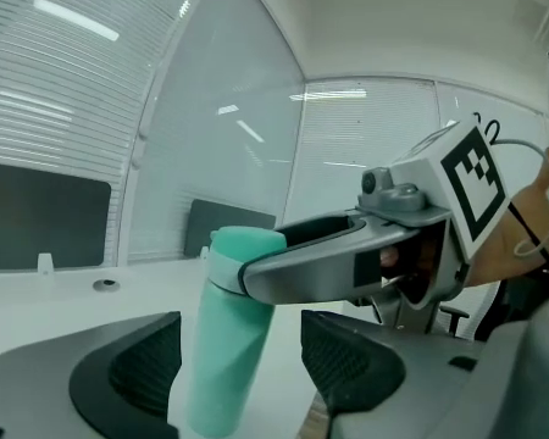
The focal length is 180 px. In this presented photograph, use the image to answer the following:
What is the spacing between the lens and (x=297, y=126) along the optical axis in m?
1.567

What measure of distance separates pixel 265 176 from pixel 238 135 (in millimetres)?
371

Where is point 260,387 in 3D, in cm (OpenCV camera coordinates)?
(-1.1, 24.6, 21.3)

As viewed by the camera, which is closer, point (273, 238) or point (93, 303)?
point (273, 238)

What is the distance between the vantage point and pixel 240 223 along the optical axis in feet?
3.232

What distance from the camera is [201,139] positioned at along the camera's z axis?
27.04 inches

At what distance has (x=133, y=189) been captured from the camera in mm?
456

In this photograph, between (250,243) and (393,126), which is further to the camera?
(393,126)

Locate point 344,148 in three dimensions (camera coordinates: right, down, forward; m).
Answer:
(0.578, -0.575, 1.438)

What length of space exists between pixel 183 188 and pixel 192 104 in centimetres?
33.8

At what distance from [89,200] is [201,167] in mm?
454

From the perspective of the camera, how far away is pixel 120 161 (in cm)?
41.5

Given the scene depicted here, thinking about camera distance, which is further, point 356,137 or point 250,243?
point 356,137

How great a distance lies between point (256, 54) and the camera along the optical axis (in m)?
0.891

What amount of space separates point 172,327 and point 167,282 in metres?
0.497

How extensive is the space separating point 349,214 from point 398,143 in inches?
60.52

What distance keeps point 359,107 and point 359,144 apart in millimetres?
341

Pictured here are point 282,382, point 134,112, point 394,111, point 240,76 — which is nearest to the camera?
point 282,382

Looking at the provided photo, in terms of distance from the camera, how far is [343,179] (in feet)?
4.709

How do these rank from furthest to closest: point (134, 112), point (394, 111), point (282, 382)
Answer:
point (394, 111) → point (134, 112) → point (282, 382)

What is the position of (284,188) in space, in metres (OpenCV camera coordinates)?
(0.088, -0.257, 1.522)

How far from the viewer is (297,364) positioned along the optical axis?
280 mm

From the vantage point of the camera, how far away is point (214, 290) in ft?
0.394
